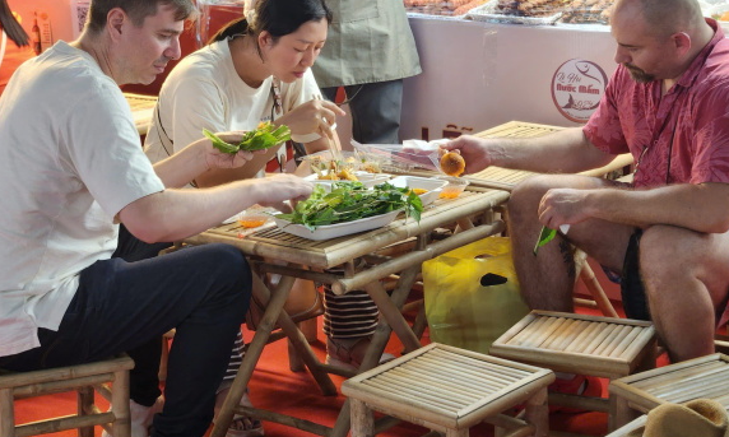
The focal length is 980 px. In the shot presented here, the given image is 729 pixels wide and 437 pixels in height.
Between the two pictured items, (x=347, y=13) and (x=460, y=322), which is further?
(x=347, y=13)

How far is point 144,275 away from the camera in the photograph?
2671mm

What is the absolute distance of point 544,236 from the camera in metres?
3.17

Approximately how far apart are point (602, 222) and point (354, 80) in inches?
65.5

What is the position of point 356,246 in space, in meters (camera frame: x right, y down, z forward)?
(-0.02, 0.08, 2.67)

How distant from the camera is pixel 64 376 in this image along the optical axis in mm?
2606

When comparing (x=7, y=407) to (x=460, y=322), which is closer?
(x=7, y=407)

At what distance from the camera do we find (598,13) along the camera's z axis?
446 centimetres

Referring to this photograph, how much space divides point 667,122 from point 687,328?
726mm

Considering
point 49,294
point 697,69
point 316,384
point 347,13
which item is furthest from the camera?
point 347,13

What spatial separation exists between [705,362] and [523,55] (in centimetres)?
218

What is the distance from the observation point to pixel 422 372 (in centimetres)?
268

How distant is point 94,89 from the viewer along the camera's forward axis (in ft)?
8.09

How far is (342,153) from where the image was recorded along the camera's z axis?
3.49 meters

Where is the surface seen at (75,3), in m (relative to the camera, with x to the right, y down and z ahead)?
(-1.85, -1.38, 6.28)

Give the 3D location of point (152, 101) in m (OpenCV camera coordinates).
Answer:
(-1.08, -0.60, 4.99)

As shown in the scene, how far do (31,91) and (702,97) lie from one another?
197cm

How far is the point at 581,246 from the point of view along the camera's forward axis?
135 inches

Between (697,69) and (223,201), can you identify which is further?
(697,69)

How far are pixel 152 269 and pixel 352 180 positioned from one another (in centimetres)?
73

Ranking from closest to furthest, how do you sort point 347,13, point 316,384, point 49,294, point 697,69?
point 49,294
point 697,69
point 316,384
point 347,13

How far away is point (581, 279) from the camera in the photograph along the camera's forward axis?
14.0ft

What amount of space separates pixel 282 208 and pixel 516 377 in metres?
0.83
